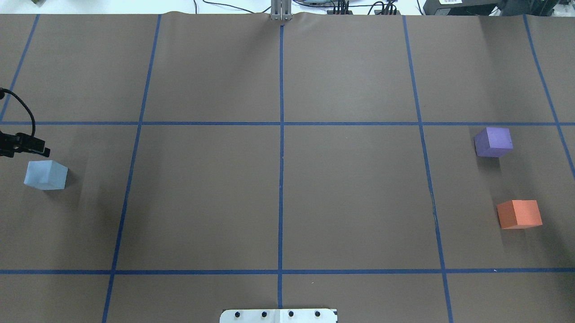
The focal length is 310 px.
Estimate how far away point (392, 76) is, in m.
0.969
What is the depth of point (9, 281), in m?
0.738
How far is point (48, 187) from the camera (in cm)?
80.6
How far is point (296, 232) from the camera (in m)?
0.791
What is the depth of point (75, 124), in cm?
89.1
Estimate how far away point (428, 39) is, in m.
1.016
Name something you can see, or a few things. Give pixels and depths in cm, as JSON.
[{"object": "blue tape line", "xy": [562, 138], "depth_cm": 89.4}, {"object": "purple foam block", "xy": [491, 141], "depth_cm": 82.2}, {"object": "black background equipment", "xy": [506, 8], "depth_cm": 114.3}, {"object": "white metal base plate", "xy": [281, 316], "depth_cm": 71.0}, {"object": "blue tape line", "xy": [2, 271], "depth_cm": 74.3}, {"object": "orange foam block", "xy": [513, 214], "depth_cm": 75.5}]
